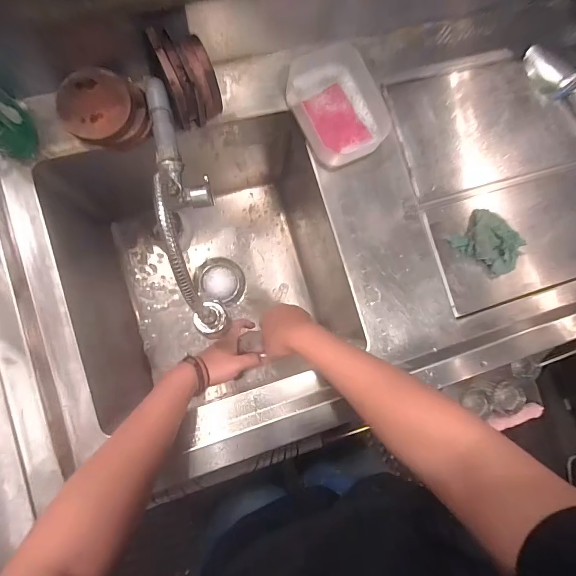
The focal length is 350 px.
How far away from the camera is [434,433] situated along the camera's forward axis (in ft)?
1.099

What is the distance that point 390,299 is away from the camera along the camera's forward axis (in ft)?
1.797

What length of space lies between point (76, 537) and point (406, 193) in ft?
1.918

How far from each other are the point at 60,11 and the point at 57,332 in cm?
38.3

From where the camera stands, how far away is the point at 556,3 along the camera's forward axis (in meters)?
0.656

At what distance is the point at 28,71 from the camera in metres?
0.500

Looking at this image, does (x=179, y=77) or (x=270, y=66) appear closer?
(x=179, y=77)

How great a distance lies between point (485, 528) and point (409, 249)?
1.258ft

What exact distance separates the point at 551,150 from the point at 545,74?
134 millimetres

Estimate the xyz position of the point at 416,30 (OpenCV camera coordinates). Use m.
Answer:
(0.218, -0.437, 0.600)

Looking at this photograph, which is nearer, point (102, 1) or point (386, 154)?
point (102, 1)

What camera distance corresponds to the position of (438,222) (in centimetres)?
57.7

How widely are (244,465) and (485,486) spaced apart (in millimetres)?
512

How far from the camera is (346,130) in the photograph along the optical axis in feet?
1.826

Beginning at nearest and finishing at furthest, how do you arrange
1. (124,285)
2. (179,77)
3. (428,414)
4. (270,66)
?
(428,414), (179,77), (270,66), (124,285)

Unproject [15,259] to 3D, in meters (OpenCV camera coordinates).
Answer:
(-0.370, -0.039, 0.480)

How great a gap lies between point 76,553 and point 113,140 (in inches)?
18.40

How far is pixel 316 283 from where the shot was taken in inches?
30.14

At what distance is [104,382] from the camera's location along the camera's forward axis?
539mm

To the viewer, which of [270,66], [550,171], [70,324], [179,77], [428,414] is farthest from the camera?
[550,171]

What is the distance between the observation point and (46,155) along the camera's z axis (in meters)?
0.499

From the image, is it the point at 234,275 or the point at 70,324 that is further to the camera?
the point at 234,275

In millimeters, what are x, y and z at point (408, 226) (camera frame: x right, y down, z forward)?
(192, -99, 562)
